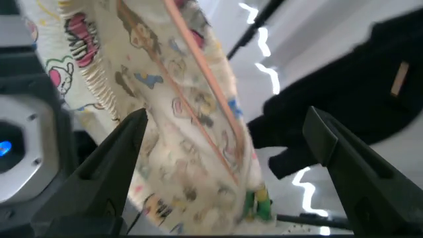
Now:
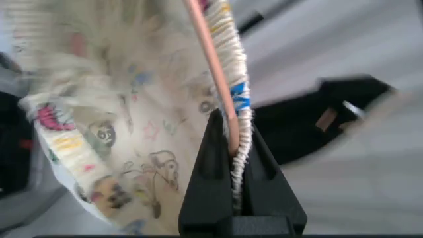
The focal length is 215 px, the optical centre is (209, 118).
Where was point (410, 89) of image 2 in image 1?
out of view
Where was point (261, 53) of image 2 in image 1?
[299, 19]
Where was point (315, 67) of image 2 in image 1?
[370, 14]
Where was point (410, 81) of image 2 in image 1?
out of view
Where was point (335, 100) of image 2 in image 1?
[406, 49]
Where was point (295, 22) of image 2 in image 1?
out of view
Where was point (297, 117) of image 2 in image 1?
[359, 81]
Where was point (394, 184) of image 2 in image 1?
out of view
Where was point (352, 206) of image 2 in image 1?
out of view
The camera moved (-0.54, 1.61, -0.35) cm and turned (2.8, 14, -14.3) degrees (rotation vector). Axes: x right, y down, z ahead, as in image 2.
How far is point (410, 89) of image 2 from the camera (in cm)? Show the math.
Match in image 1: out of view, so can't triangulate
Depth by eye: about 84.1 cm
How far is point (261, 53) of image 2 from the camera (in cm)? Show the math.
Match in image 1: (299, 19)
Lens distortion: small
Without the rotation = (299, 19) rotated by (-2.8, -14, 14.3) degrees = (259, 55)
Parallax in x = 259 - 261 = -2 px, too small to triangulate
Depth by eye: about 146.0 cm
